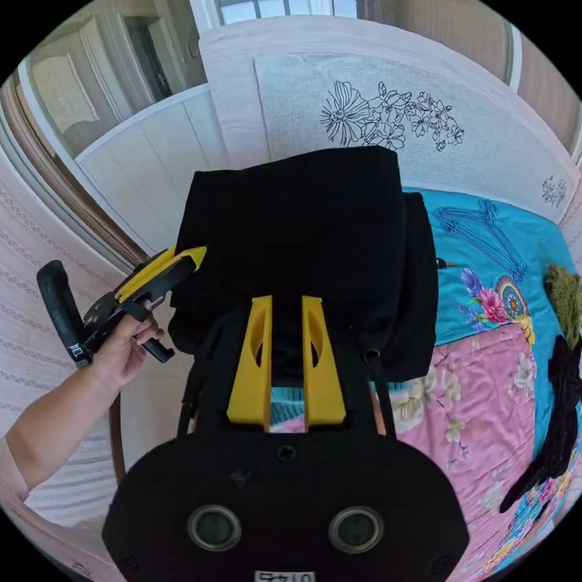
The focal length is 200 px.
deeper object, the surface at (153, 221) vs the surface at (183, 194) = The surface at (153, 221).
proximity winner the surface at (401, 357) vs the surface at (245, 141) = The surface at (401, 357).
the surface at (437, 164) ↔ the surface at (401, 357) distance = 617 millimetres.
the surface at (147, 154) z distance from camera = 483 millimetres.
greater camera distance (the surface at (437, 164), the surface at (228, 220)) = The surface at (437, 164).
distance the surface at (245, 141) to the surface at (183, 194) = 415 millimetres.
